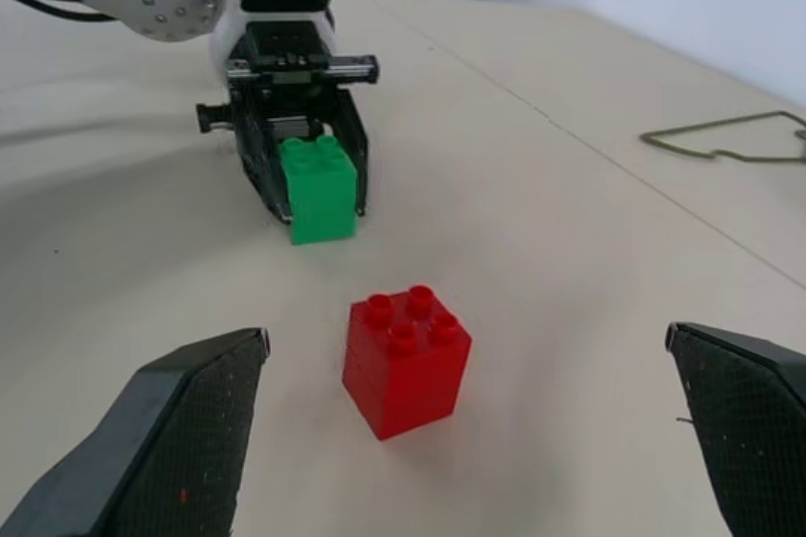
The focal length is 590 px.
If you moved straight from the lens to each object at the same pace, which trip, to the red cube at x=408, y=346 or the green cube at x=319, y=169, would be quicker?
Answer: the red cube
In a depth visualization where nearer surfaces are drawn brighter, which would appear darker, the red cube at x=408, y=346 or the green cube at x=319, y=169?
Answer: the green cube
